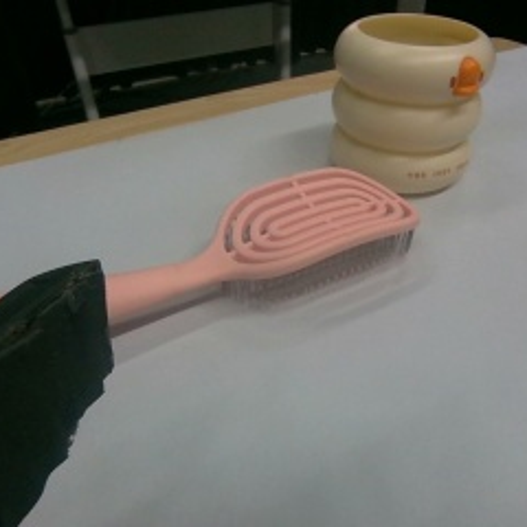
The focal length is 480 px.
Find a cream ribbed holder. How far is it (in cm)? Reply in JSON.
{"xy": [413, 58], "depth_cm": 27.6}
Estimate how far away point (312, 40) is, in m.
2.03
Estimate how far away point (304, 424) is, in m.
0.20
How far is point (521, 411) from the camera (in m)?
0.21
